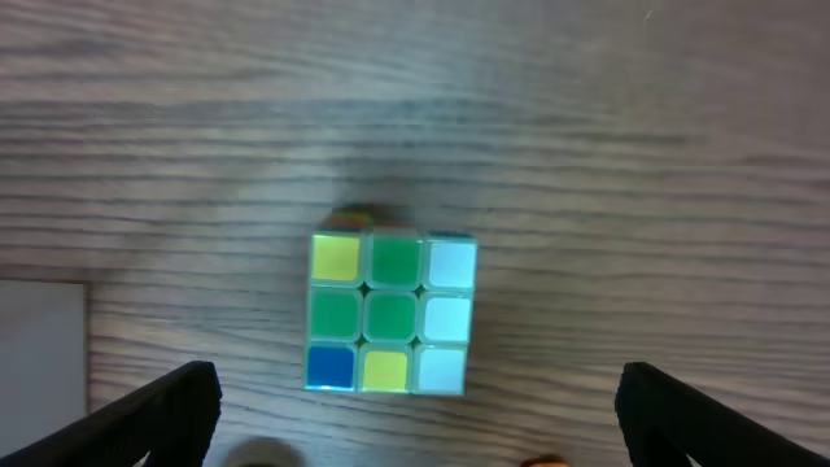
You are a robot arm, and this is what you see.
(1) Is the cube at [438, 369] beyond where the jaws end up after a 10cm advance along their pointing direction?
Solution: No.
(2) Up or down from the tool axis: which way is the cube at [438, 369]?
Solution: Down.
